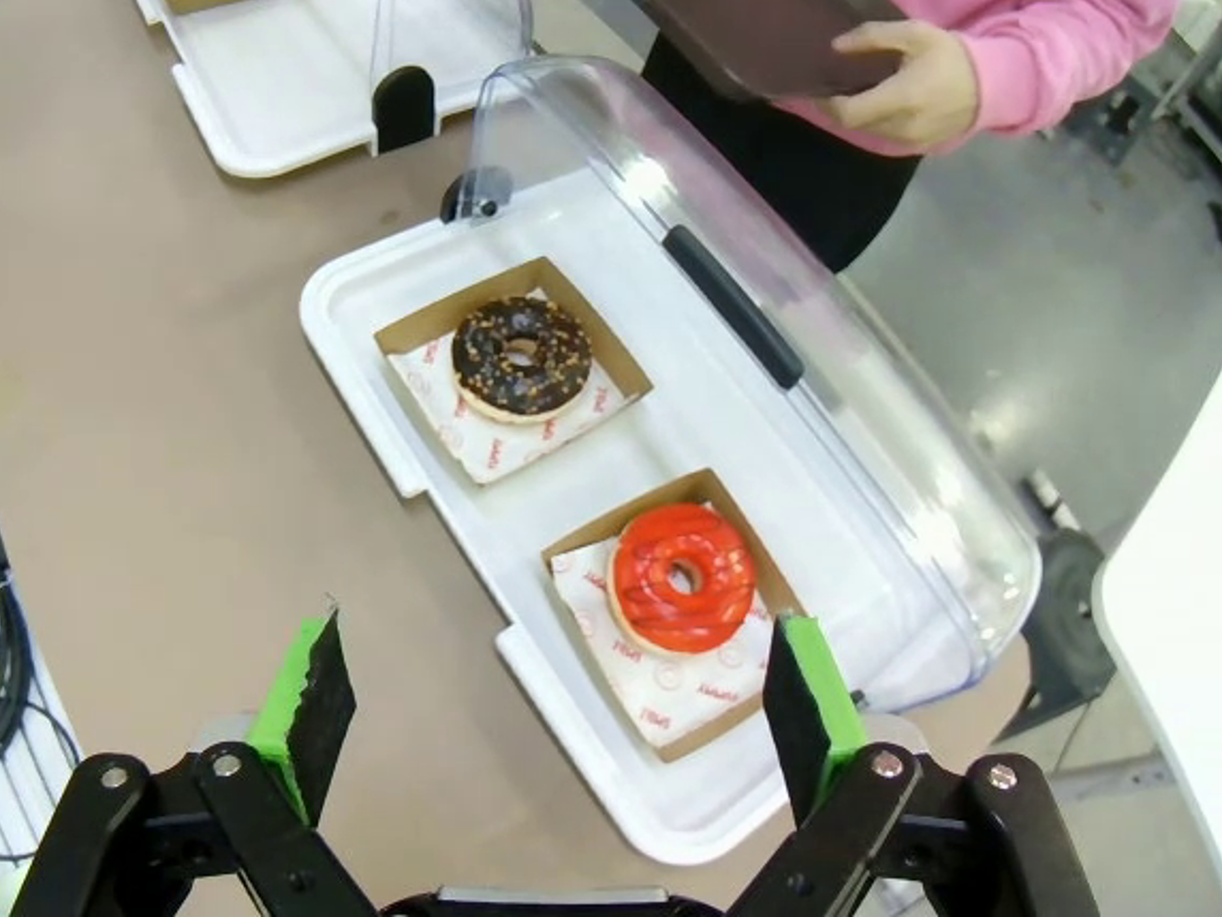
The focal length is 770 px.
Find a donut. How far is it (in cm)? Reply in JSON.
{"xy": [676, 541], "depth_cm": 45.5}
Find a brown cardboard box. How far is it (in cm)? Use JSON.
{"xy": [699, 488], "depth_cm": 48.6}
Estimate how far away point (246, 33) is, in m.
0.66
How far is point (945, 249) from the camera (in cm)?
203.3
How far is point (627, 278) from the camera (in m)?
0.59
